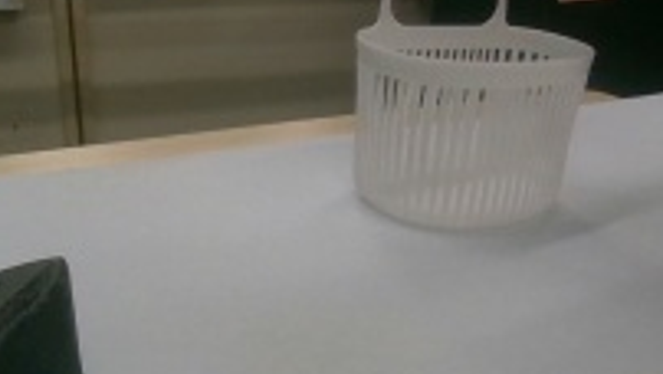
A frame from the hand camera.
Input: If I'm looking through this camera, how far away is the spot at (100, 336)?
1: 0.57 metres 2: 0.28 metres
Output: 2
Input: Tell me: the spot at (362, 372) or the spot at (198, 57), which is nearer the camera?
1: the spot at (362, 372) 2: the spot at (198, 57)
Output: 1
Input: Is the distance from the camera to the spot at (100, 198) smaller than the distance from the camera to the spot at (211, 96)?
1: Yes 2: No
Output: 1
Input: Depth to the spot at (139, 109), please.
1: 1.61 metres 2: 2.41 metres 3: 3.60 metres
Output: 1
Input: In this photo, does the spot at (234, 90) lie less than 0.8 metres from the point the shot was taken from?
1: No 2: Yes
Output: 1
